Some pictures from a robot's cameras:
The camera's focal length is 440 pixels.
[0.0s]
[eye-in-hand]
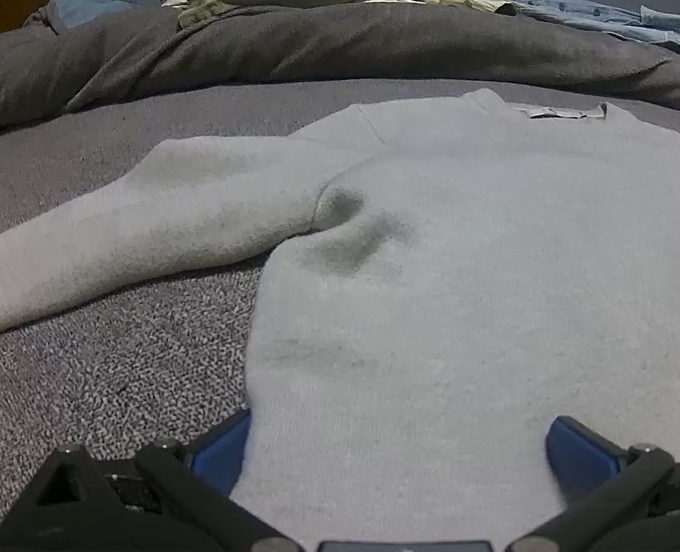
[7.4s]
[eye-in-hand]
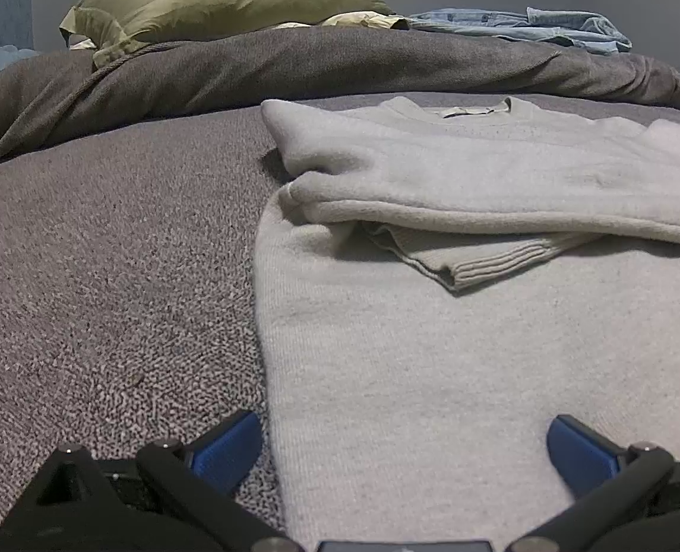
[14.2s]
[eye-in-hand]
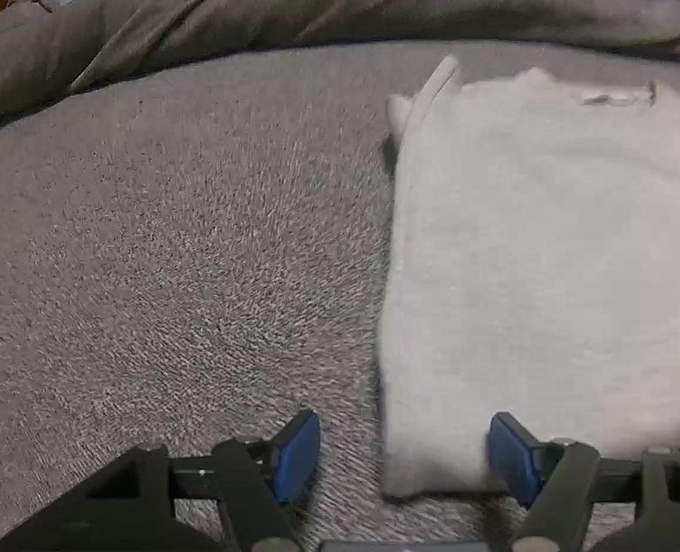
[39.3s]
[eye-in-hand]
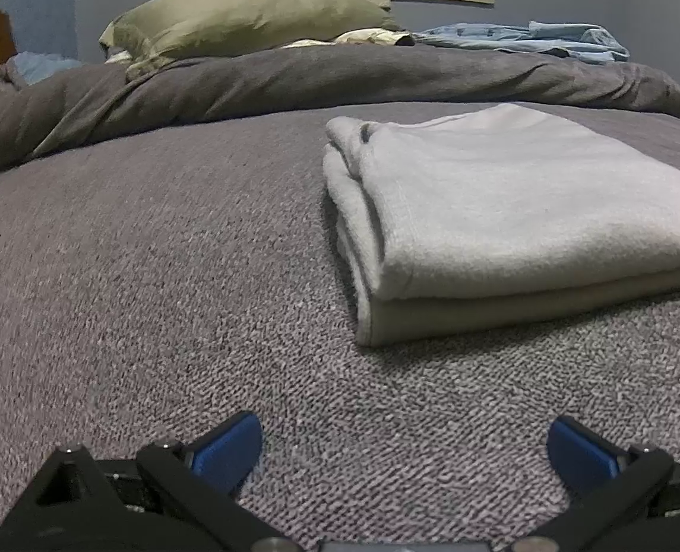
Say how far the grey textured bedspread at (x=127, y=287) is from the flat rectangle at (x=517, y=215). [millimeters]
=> Best guess: 244 millimetres.
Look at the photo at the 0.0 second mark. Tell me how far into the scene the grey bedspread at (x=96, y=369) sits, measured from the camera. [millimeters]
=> I'd estimate 186 millimetres.
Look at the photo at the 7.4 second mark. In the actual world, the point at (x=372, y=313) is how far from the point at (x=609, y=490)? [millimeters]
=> I'd say 132 millimetres.
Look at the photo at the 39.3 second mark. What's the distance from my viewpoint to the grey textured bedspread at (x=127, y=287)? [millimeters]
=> Close to 274 millimetres.
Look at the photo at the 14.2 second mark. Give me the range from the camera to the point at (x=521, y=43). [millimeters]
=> That's 553 millimetres.
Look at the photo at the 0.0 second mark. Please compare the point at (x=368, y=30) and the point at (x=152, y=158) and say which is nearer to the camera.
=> The point at (x=152, y=158) is nearer.
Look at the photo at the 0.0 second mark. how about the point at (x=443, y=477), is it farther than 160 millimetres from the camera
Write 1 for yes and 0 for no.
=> 0
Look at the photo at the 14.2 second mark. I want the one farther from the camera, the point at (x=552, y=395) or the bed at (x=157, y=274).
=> Probably the bed at (x=157, y=274).
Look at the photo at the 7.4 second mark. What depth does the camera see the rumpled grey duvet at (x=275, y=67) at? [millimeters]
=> 657 millimetres.
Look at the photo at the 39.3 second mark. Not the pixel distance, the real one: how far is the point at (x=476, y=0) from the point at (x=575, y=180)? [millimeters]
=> That's roughly 2826 millimetres.
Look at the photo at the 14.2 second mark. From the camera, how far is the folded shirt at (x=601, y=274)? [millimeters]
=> The folded shirt at (x=601, y=274) sits about 222 millimetres away.
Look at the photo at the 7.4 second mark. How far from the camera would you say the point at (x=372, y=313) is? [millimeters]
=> Looks like 191 millimetres.
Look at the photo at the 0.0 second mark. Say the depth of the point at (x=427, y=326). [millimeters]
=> It's about 185 millimetres away.
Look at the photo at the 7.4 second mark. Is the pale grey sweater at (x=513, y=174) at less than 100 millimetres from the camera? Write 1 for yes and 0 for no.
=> 0
